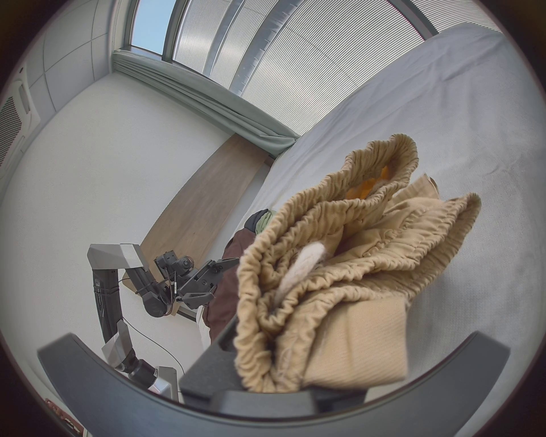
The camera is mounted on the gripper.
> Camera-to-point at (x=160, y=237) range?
77.2 cm
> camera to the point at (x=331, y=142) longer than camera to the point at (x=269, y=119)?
no
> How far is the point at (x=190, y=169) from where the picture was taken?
101.7 cm
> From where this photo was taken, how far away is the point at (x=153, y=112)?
94.1 cm
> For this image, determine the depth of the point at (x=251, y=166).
123.4 cm
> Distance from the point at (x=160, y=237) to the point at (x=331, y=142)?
103.5 cm
